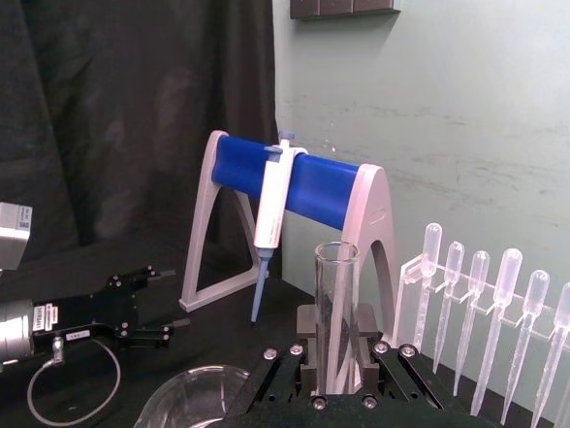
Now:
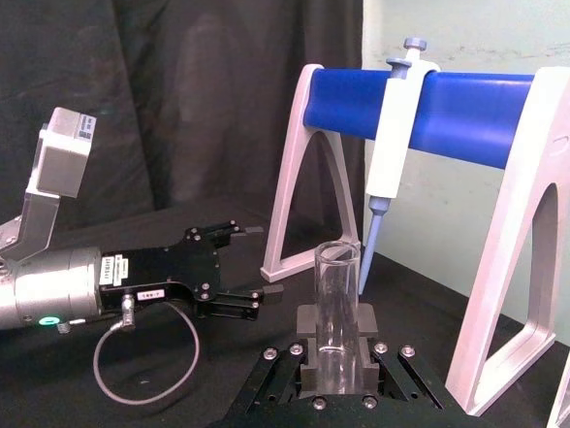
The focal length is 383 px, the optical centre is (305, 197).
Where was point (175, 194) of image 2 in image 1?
[101, 230]
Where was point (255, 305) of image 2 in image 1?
[166, 337]
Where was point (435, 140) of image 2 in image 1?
[303, 206]
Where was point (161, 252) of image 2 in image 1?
[87, 299]
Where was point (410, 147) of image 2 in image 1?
[287, 209]
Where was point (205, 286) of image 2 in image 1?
[125, 325]
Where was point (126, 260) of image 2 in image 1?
[56, 308]
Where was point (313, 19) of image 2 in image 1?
[230, 71]
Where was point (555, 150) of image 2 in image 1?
[374, 219]
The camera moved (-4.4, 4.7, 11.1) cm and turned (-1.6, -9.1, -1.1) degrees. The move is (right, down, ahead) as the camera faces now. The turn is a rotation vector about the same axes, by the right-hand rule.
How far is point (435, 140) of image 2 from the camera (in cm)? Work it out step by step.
In image 1: (303, 206)
Lens distortion: small
Without the rotation = (303, 206) rotated by (1.6, 9.1, 1.1) degrees = (364, 196)
Parallax in x = 364 - 435 = -71 px
Pixels from centre = 364 - 305 = 59 px
Depth = (focal length × move right - pixels from centre × move ahead) / parallax = (383 × (-4.4) - 59 × 11.1) / (-71) = (-1685.2 - 654.9) / (-71) = -2340.1 / (-71) = 33.0 cm
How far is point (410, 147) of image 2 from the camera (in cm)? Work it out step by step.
In image 1: (287, 209)
Lens distortion: small
Without the rotation = (287, 209) rotated by (1.6, 9.1, 1.1) degrees = (348, 199)
Parallax in x = 348 - 410 = -62 px
Pixels from centre = 348 - 305 = 43 px
Depth = (focal length × move right - pixels from centre × move ahead) / parallax = (383 × (-4.4) - 43 × 11.1) / (-62) = (-1685.2 - 477.3) / (-62) = -2162.5 / (-62) = 34.9 cm
